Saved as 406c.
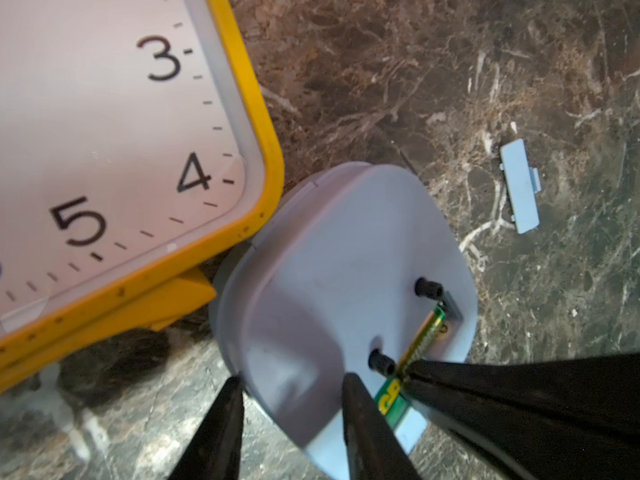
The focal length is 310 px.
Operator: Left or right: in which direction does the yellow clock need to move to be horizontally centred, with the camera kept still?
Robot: Right
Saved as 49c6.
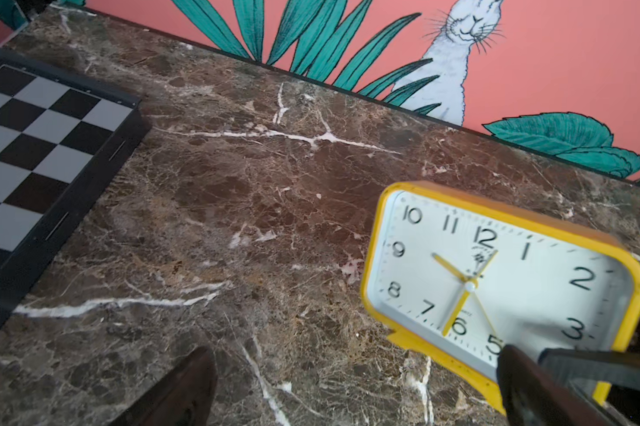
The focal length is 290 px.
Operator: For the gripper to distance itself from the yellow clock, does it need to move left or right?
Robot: Left
